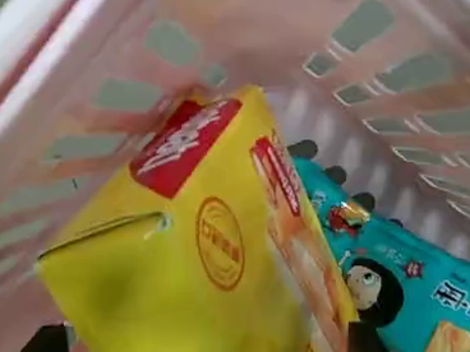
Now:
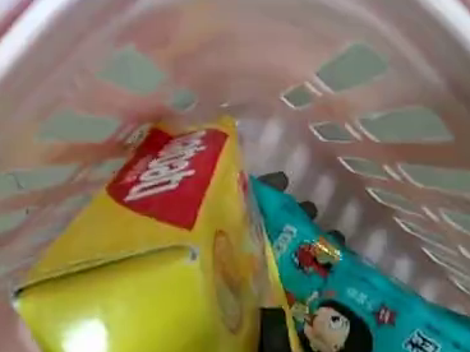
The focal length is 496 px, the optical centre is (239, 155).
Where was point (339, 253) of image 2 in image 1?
[366, 214]
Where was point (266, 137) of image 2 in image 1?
[293, 106]
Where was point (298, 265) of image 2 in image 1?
[329, 228]
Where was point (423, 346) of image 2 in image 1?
[451, 294]
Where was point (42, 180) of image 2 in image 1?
[96, 147]
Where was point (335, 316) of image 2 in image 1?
[367, 274]
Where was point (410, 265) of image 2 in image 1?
[438, 220]
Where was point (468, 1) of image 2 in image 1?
out of view
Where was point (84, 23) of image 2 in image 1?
out of view
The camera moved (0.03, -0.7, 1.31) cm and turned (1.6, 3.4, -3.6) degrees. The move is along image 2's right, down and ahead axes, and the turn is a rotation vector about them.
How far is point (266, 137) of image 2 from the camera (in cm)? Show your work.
In image 1: (293, 106)
Lens distortion: small
Corrected for the turn = (293, 106) rotated by (-1.6, -3.4, 3.6) degrees = (266, 123)
Disparity in y = 123 − 137 = -14 px
Pixels from centre = 123 − 155 = -32 px
Depth = (focal length × move down − pixels from centre × move ahead) / disparity = (496 × (-0.7) − (-32) × 1.31) / (-14) = (-347.2 − (-41.92)) / (-14) = -305.28 / (-14) = 21.8 cm
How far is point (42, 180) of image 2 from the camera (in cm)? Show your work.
In image 1: (96, 147)
Lens distortion: small
Corrected for the turn = (96, 147) rotated by (-1.6, -3.4, 3.6) degrees = (64, 151)
Disparity in y = 151 − 180 = -29 px
Pixels from centre = 151 − 155 = -4 px
Depth = (focal length × move down − pixels from centre × move ahead) / disparity = (496 × (-0.7) − (-4) × 1.31) / (-29) = (-347.2 − (-5.24)) / (-29) = -341.96 / (-29) = 11.8 cm
